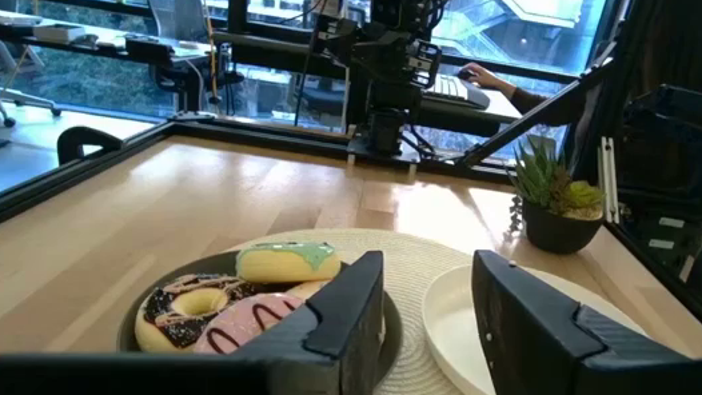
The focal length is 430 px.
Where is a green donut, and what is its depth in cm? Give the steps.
Pixel: (288, 260)
Opposite edges: (236, 262), (340, 262)
Span in the image = 340 − 236 = 104 px
True span ≈ 8.0 cm
Depth = focal length × true span ÷ span in the image = 430 × 8.0 ÷ 104 = 33.1 cm
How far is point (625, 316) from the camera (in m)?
0.398
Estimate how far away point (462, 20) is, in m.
3.246
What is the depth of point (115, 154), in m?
0.587
